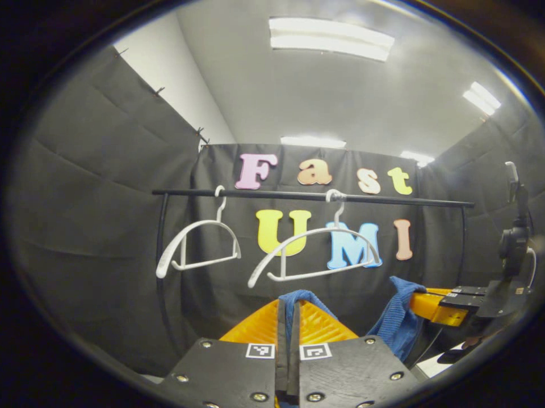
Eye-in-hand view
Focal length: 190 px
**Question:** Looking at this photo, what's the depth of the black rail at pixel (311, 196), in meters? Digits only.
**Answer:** 0.426

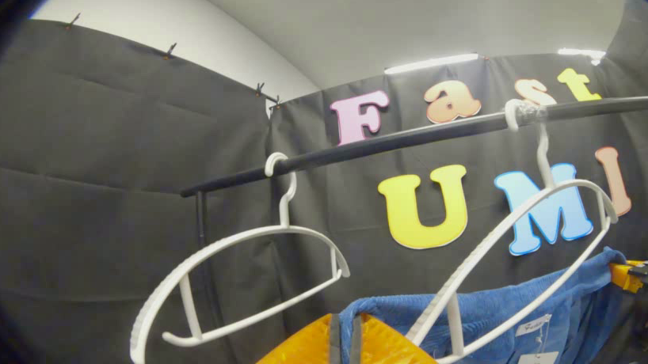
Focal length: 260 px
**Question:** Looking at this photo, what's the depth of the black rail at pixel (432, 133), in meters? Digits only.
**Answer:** 0.233

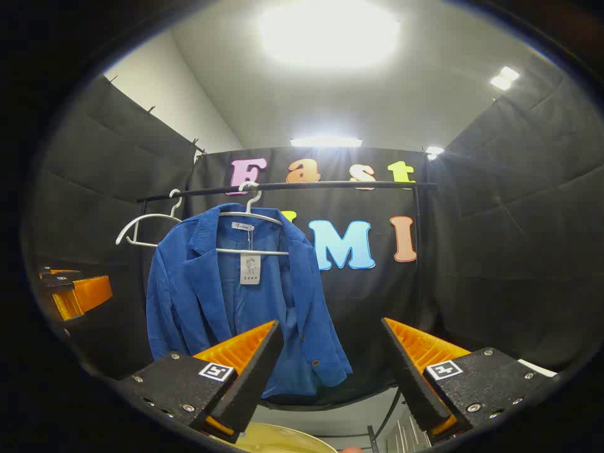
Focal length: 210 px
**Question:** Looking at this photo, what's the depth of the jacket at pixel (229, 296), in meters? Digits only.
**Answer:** 0.430

